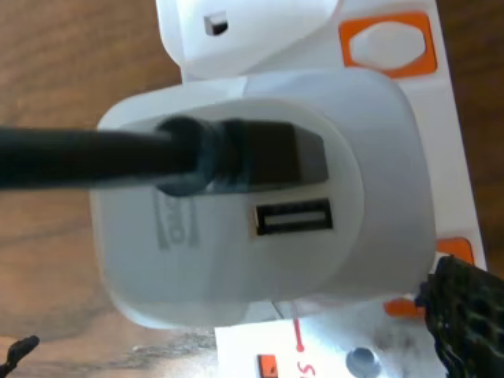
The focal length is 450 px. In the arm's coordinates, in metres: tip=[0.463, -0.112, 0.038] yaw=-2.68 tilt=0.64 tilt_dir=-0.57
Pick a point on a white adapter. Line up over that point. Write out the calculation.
White adapter: pixel (210, 255)
Where the gripper would land: (188, 314)
Gap right in the image ≈ 0.008 m
Gap up in the image ≈ 0.014 m
Image right, in the arm's axes = (cos(yaw), sin(yaw)) = (cos(-2.68), sin(-2.68)) = (-0.895, -0.445)
Image up, in the arm's axes = (-sin(yaw), cos(yaw)) = (0.445, -0.895)
Move = gap right × image right + gap up × image up = 0.008 × (-0.895, -0.445) + 0.014 × (0.445, -0.895) = (-0.001, -0.016) m
New position = tip + move = (0.463, -0.112) + (-0.001, -0.016) = (0.462, -0.128) m
Distance to move = √((-0.001)² + (-0.016)²) = 0.016 m
Lined up to begin with (within 0.02 m)? 0.016 < 0.02, so yes
